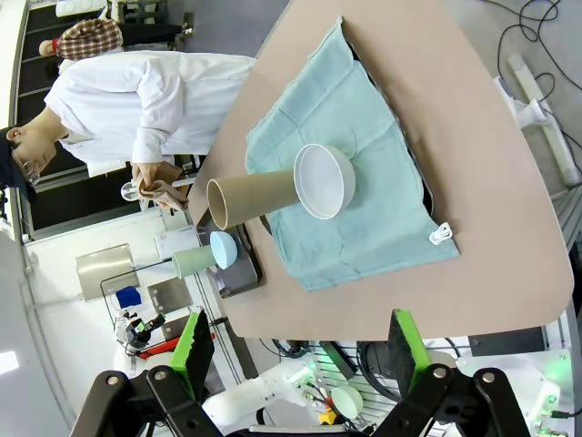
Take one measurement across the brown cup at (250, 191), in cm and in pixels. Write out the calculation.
Actual span ≈ 7.2 cm
Opposite edges: (247, 175), (256, 216)
Apparent span = √((256 - 247)² + (216 - 175)²) = 42 px
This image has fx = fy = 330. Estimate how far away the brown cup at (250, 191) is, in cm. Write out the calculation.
Depth = focal length × actual span / apparent span = 330 × 7.2 / 42 = 56.6 cm
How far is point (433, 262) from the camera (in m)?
0.436
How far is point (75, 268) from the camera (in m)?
3.755
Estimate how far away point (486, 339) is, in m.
0.500
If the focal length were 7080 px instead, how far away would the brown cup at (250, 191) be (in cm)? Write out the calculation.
Depth = focal length × actual span / apparent span = 7080 × 7.2 / 42 = 1213.7 cm
